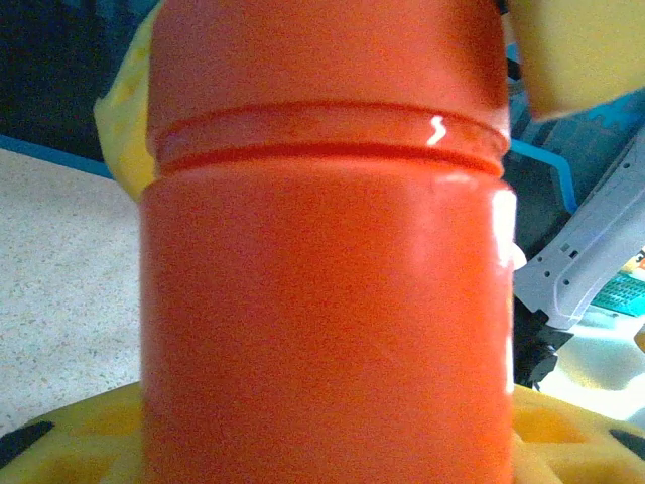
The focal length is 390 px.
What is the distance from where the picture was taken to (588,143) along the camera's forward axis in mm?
645

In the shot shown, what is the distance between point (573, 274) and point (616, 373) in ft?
1.29

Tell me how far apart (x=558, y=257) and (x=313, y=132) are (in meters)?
0.40

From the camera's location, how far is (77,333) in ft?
1.24

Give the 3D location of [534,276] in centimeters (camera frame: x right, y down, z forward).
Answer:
(21.3, 3.5, 39.1)

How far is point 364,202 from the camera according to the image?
4.5 centimetres

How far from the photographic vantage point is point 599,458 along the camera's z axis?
55mm

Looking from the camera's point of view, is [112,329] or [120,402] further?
[112,329]

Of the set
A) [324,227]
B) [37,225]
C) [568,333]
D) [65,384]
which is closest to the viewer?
[324,227]

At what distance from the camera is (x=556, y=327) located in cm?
37.8

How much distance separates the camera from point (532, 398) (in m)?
0.07

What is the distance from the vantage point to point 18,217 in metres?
0.48

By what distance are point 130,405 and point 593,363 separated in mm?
743

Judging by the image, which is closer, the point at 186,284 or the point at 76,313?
the point at 186,284

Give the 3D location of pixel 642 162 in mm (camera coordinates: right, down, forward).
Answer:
(276, -68, 334)

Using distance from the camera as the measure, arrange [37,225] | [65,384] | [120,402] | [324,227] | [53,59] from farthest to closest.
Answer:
[53,59] → [37,225] → [65,384] → [120,402] → [324,227]

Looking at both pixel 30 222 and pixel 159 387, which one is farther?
pixel 30 222

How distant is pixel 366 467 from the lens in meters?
0.05

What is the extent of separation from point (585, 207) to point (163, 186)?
0.42m

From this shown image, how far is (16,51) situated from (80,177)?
19.8cm

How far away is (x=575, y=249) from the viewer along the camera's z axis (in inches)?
14.40

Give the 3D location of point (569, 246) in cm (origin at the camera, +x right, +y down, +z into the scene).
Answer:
(23.6, 0.5, 37.1)

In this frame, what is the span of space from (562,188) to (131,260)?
0.69 m
